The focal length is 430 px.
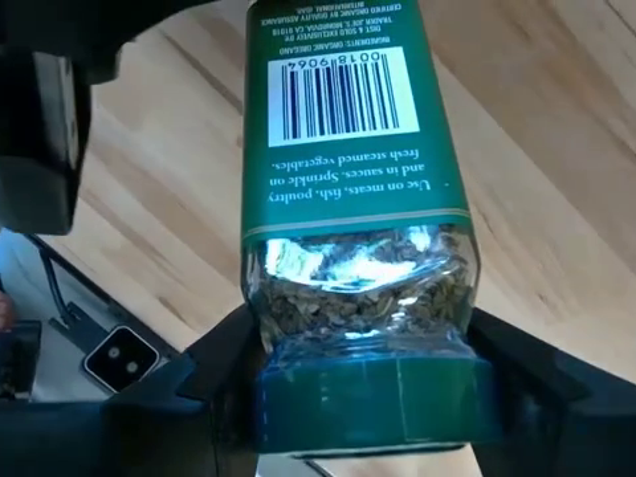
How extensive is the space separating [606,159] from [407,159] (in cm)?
8.4

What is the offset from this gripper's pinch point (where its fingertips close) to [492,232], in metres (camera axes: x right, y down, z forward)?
(0.054, -0.021, 0.052)

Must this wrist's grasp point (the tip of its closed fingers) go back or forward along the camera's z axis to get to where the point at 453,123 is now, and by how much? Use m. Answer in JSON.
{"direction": "forward", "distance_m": 0.033}

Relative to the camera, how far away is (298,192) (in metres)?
0.081

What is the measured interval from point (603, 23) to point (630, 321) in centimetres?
10.8

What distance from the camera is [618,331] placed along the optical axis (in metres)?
0.164

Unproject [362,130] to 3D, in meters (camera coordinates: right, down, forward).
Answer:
(0.009, -0.021, 0.085)

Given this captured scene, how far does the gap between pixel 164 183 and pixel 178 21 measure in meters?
0.089

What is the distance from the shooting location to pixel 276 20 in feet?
0.318

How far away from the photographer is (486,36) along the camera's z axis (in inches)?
4.81

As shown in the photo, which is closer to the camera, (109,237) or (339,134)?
(339,134)

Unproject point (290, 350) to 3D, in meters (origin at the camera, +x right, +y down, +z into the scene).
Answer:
(-0.005, 0.020, 0.076)

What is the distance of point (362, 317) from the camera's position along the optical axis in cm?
7.4

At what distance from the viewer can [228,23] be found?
15.5 centimetres

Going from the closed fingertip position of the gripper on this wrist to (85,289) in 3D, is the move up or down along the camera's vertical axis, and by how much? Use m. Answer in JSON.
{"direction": "down", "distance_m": 0.025}

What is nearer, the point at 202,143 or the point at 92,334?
the point at 202,143

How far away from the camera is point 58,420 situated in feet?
0.115

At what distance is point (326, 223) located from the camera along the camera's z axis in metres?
0.079

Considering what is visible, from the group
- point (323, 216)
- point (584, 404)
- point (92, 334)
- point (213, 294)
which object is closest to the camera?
point (584, 404)

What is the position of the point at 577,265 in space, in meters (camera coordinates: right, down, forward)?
(0.093, 0.010, 0.154)

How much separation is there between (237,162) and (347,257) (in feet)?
0.436

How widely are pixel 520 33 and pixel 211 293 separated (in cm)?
22.5

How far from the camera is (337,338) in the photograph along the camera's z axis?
75mm

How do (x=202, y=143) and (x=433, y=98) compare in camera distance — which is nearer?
(x=433, y=98)

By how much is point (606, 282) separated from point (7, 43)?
0.186 meters

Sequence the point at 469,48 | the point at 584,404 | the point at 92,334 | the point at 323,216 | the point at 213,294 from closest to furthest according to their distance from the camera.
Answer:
1. the point at 584,404
2. the point at 323,216
3. the point at 469,48
4. the point at 213,294
5. the point at 92,334

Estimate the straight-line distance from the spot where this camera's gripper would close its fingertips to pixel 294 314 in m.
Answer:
0.036
